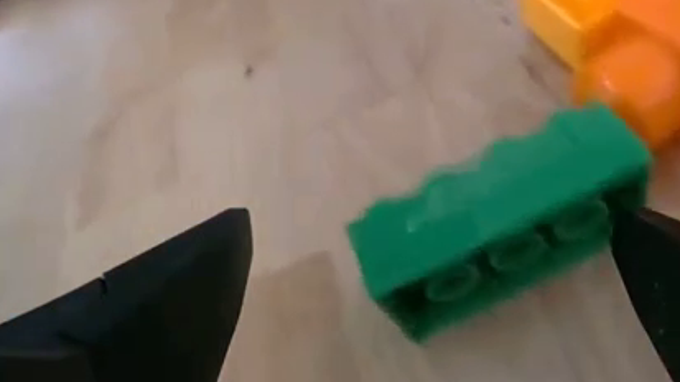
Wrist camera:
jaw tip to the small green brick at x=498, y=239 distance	0.6 inches
